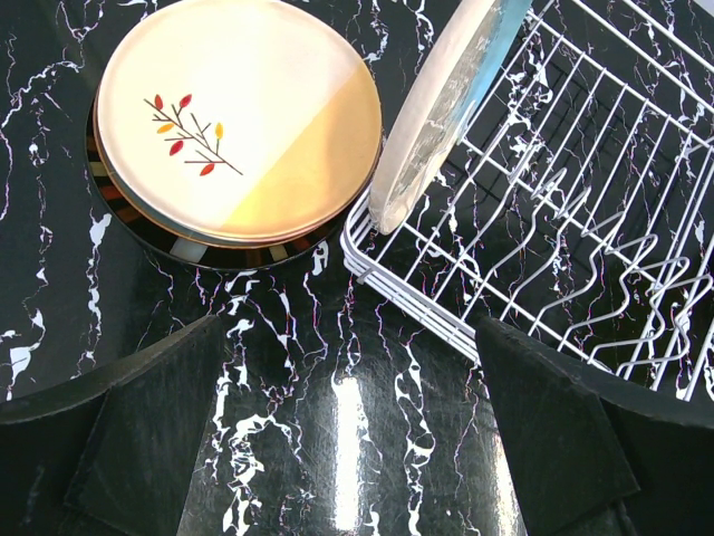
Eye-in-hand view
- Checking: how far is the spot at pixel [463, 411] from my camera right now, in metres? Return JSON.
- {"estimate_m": 0.380}
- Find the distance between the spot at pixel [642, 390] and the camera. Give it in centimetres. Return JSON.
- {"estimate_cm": 8.4}
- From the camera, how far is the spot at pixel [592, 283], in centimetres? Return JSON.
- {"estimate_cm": 43.9}
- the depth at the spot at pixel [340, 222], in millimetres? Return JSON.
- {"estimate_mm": 370}
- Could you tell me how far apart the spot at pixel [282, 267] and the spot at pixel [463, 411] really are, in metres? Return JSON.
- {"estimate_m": 0.201}
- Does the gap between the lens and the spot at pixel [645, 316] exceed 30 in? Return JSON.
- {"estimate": false}
